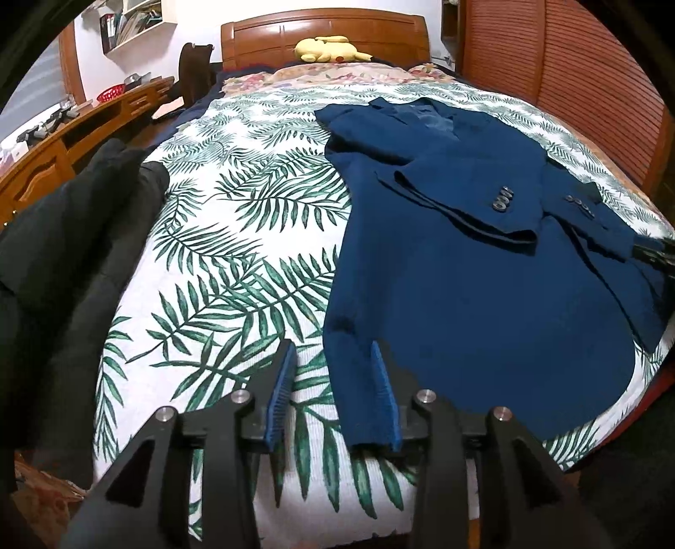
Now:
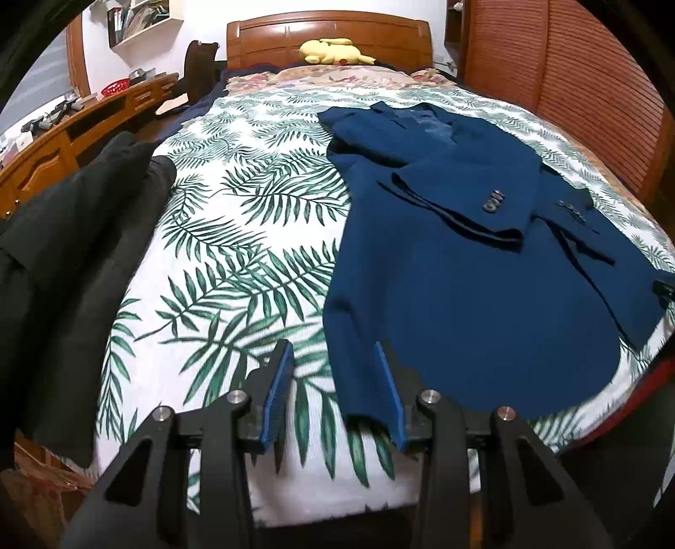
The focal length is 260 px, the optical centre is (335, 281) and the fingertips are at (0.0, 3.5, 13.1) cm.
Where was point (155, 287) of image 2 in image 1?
[146, 304]
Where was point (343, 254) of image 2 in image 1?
[344, 265]
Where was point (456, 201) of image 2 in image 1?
[462, 200]
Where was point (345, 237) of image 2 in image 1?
[345, 242]
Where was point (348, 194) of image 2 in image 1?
[348, 195]
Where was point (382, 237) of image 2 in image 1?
[387, 244]
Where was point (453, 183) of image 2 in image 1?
[459, 181]
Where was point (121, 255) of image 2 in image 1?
[113, 267]
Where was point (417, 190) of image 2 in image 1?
[421, 189]
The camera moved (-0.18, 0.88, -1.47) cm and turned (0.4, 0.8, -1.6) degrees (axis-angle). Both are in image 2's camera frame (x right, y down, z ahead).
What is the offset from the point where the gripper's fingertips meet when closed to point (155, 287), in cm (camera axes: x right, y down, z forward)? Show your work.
In image 1: (146, 304)
Lens distortion: too large to triangulate
Depth by eye ≈ 16.3 cm
Right of the camera ≈ -13.6 cm
Down from the camera ≈ 0.5 cm
From the fingertips = (right, down, depth) − fingertips = (-13.6, 0.5, 16.3) − (0.0, 3.5, 13.1) = (-13.6, -3.0, 3.2) cm
Would closing now pinch that exact spot? no
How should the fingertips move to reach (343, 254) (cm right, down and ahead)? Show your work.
In image 1: (344, 265)
Lens distortion: small
Without the rotation = (344, 265) rotated by (-0.4, -0.8, 1.6) degrees = (341, 267)
Parallax in y = 267 − 254 = 13 px
Pixels from centre = 267 − 281 = -14 px
Depth = (focal length × move down − pixels from centre × move ahead) ÷ parallax = (260 × 0.88 − (-14) × (-1.47)) ÷ 13 = (228.8 − 20.58) ÷ 13 = 208.22 ÷ 13 = 16.0 cm
Right of the camera = (x − centre x) × depth ÷ focal length = (343 − 335) × 16.0 ÷ 260 = 0.5 cm
Down from the camera = (y − centre y) × depth ÷ focal length = (254 − 281) × 16.0 ÷ 260 = -1.7 cm
From the fingertips = (right, down, depth) − fingertips = (0.5, -1.7, 16.0) − (0.0, 3.5, 13.1) = (0.5, -5.2, 2.9) cm
Would closing now pinch that exact spot? no
